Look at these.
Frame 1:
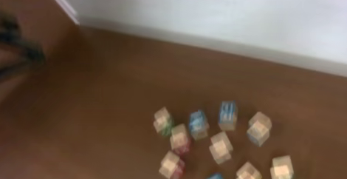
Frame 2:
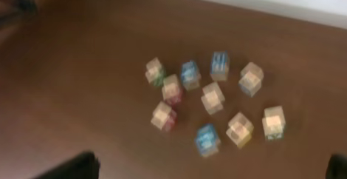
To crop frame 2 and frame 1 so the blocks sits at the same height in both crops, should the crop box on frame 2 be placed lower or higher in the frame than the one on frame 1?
higher
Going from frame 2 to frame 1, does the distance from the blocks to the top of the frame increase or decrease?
increase
